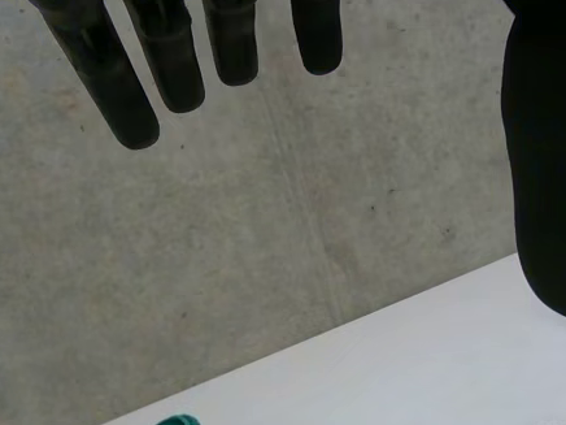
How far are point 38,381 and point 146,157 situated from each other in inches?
12.57

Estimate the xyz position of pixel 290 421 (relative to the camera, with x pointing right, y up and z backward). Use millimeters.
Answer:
(8, -221, -528)

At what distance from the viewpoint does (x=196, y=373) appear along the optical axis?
71.4cm

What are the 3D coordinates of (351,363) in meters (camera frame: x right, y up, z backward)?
(0.084, -0.186, -0.617)

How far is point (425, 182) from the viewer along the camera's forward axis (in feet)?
2.544

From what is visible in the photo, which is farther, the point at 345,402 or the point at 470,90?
the point at 470,90

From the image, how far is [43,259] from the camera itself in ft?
2.173

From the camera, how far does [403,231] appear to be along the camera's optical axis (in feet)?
2.535

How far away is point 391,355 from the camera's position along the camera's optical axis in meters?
0.603

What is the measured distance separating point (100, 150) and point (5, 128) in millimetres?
108

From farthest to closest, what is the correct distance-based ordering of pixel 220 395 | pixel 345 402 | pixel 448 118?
pixel 448 118 → pixel 220 395 → pixel 345 402

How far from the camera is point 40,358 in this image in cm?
66.8

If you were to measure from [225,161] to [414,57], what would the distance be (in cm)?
32.3

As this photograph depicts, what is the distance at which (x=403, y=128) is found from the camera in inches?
29.96

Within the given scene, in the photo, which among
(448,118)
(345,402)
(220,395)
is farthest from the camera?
(448,118)

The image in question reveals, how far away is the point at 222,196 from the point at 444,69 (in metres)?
0.388

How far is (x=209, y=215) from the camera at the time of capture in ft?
2.314

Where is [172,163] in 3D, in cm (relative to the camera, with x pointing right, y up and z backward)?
(-14.5, 6.4, -69.0)

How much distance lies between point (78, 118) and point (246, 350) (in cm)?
37.8

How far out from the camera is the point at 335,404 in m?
0.533

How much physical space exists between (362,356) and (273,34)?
17.56 inches

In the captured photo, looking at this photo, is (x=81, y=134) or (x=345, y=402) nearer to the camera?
(x=345, y=402)

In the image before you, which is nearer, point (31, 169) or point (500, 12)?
point (31, 169)
